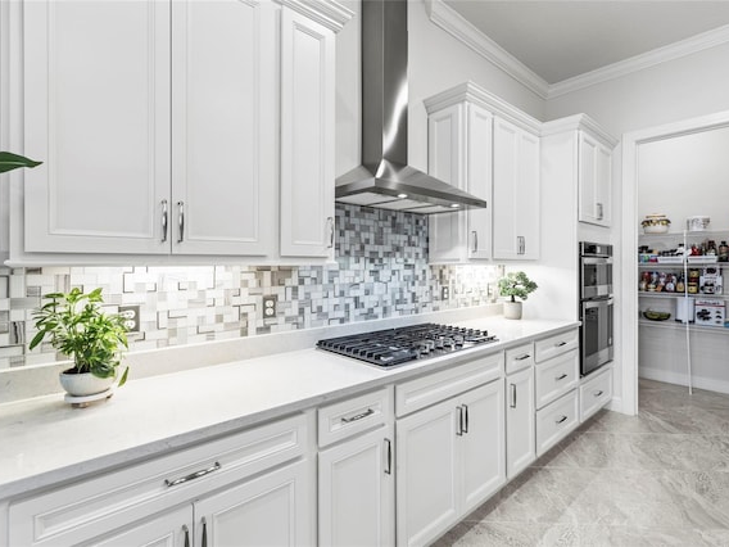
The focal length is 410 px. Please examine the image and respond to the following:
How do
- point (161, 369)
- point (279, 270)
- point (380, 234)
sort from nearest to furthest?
point (161, 369) < point (279, 270) < point (380, 234)

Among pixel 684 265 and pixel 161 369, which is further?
pixel 684 265

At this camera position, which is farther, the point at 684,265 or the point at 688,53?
the point at 684,265

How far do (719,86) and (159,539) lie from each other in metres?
4.43

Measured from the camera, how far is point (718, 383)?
4205 millimetres

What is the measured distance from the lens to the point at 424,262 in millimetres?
2767

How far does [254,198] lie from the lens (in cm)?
157

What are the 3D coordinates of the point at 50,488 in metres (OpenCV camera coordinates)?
(-0.71, 0.48, 0.93)

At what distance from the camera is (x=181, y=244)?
1.39 m

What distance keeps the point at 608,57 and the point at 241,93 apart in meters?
3.44

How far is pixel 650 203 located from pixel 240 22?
4.94 meters

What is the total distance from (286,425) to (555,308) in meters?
2.59

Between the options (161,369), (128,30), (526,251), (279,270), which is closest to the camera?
(128,30)

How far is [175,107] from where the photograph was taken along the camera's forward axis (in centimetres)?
137

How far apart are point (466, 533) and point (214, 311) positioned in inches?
64.4

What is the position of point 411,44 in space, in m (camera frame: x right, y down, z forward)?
(0.31, -1.52, 2.70)

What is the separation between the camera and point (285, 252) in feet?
5.47

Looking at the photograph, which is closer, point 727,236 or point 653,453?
point 653,453

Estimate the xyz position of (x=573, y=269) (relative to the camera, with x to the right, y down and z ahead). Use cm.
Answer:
(160, -3, 308)

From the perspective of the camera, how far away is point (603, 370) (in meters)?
3.39

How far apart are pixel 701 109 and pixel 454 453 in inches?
132

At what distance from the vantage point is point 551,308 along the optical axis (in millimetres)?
3219

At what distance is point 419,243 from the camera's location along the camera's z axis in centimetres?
274
